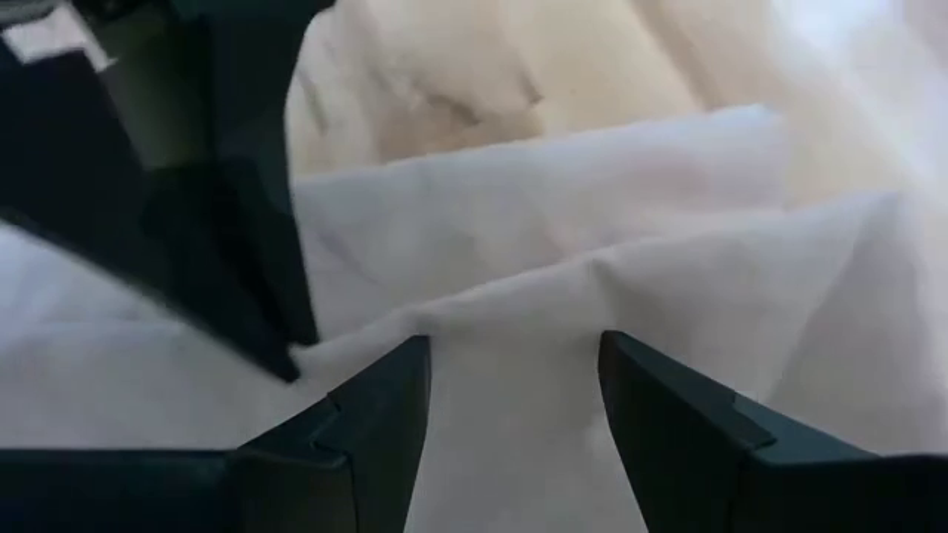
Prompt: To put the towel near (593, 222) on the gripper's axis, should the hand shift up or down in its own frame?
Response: up

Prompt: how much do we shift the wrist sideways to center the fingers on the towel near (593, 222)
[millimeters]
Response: right 22 mm

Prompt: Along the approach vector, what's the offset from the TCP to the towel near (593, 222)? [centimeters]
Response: roughly 3.3 cm

